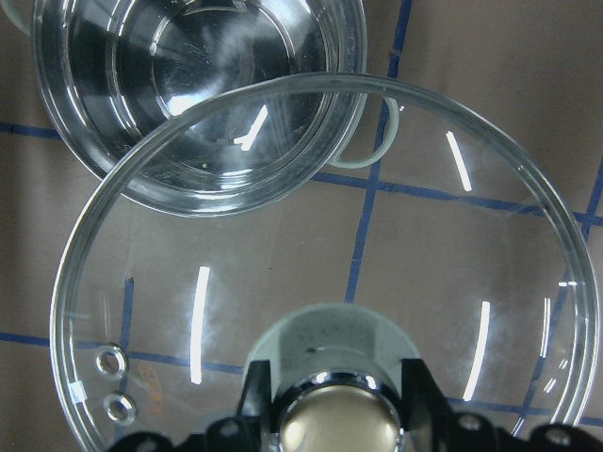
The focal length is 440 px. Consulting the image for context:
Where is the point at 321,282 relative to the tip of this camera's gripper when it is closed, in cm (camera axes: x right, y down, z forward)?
(0.5, 0.6, 32.4)

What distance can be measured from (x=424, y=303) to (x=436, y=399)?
1.234 feet

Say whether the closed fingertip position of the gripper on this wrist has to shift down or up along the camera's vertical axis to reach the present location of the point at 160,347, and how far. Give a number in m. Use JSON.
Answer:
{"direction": "down", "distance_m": 0.084}

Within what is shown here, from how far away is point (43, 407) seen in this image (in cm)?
52.0

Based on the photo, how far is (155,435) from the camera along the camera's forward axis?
0.105 meters

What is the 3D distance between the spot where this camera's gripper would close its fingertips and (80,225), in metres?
0.128

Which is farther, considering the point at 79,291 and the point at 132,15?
the point at 132,15

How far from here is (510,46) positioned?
431 millimetres

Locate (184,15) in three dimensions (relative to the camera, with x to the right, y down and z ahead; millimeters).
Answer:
(-112, -189, 395)

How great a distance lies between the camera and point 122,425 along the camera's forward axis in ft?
0.691

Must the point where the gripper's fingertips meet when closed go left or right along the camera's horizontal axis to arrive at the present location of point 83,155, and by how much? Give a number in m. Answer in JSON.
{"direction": "left", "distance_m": 0.179}

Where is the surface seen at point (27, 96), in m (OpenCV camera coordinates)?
(-0.289, -0.131, 0.447)

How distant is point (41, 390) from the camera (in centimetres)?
51.6

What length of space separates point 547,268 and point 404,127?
0.224 metres

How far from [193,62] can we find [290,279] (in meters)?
0.242

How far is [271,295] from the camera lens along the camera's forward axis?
1.598ft

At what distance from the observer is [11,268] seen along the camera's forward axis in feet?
1.591

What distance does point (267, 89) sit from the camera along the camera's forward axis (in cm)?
18.4

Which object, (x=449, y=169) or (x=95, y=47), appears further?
(x=449, y=169)

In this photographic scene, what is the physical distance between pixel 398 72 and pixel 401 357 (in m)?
0.346

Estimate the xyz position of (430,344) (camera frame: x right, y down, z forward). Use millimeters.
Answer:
(141, 139, 498)

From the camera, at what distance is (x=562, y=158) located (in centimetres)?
45.3

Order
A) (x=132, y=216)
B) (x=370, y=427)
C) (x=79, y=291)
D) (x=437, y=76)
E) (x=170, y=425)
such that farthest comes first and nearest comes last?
(x=170, y=425), (x=132, y=216), (x=437, y=76), (x=79, y=291), (x=370, y=427)

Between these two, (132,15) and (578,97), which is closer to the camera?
(132,15)

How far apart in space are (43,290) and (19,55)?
9.94 inches

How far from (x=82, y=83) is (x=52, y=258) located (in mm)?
231

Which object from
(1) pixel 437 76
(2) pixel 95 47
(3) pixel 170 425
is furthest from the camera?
(3) pixel 170 425
